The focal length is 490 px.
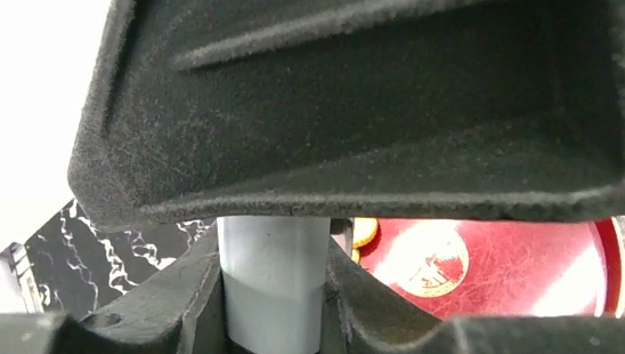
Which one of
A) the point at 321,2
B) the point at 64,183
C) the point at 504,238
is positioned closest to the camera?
the point at 321,2

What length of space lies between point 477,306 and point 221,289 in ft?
1.230

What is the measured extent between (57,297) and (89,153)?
0.658 metres

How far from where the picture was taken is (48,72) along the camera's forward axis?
2.116 feet

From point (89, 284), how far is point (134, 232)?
87mm

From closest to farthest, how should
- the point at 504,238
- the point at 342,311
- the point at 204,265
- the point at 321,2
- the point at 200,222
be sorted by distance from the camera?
the point at 321,2
the point at 342,311
the point at 204,265
the point at 504,238
the point at 200,222

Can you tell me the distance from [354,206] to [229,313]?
50 millimetres

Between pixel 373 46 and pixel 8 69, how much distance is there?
69.8 centimetres

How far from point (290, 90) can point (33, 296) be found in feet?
2.371

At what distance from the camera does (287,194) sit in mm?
68

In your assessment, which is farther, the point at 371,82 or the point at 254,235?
the point at 254,235

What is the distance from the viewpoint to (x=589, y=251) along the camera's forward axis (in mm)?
419

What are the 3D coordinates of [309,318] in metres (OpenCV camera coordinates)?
(-0.001, 0.028, 0.100)

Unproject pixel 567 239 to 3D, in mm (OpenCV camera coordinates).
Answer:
(215, 52, 431)

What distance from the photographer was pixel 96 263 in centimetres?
63.7

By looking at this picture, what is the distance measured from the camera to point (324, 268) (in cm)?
9.8

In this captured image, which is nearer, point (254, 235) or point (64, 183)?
point (254, 235)

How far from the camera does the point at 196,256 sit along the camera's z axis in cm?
10.9

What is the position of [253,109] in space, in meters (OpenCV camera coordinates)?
(-0.008, -0.009, 0.065)

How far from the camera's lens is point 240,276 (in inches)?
3.79

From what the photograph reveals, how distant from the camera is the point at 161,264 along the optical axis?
59.2 cm

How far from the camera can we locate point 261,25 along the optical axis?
5.8cm

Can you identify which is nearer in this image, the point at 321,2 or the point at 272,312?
the point at 321,2
